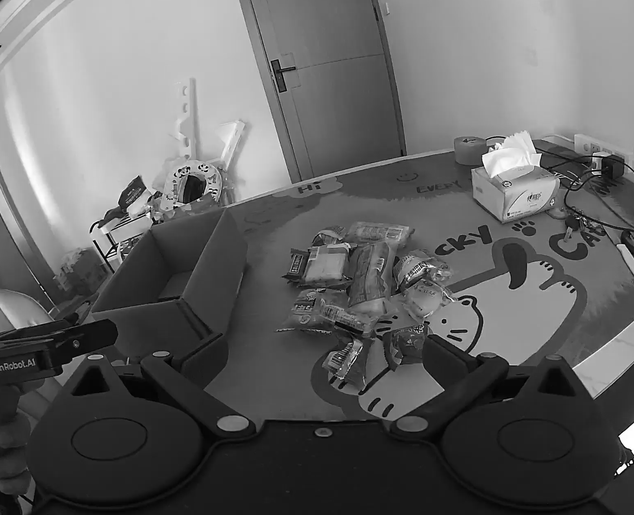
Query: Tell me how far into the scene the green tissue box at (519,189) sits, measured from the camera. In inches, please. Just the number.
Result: 14.3
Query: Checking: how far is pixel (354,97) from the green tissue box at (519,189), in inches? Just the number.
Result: 68.6
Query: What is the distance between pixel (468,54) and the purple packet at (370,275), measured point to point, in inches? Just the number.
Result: 45.1
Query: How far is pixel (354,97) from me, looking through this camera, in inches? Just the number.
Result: 71.5
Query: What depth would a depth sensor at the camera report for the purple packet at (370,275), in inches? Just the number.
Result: 13.0
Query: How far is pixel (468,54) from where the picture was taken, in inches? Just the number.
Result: 35.6
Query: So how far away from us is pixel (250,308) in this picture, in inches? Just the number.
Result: 15.2
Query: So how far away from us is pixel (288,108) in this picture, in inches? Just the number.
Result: 70.9
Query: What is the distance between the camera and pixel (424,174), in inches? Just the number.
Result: 23.4
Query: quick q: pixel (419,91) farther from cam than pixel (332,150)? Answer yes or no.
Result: No
